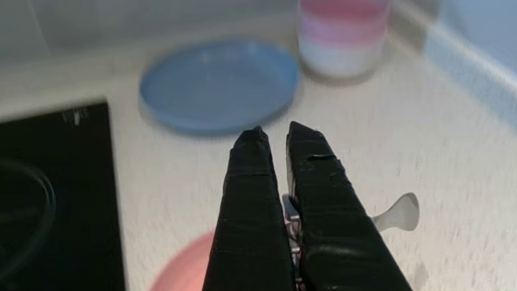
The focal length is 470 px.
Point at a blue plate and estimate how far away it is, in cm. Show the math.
Location: (214, 90)
Opposite edges: (142, 100), (298, 74)
Apparent span = sqrt((298 - 142)**2 + (100 - 74)**2) = 158 px
Physical span ~ 19.6 cm
Distance = focal length * physical span / apparent span = 470 * 19.6 / 158 = 58.3 cm
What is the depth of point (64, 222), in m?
0.437
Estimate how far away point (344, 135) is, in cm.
52.1
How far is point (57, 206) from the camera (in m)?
0.455
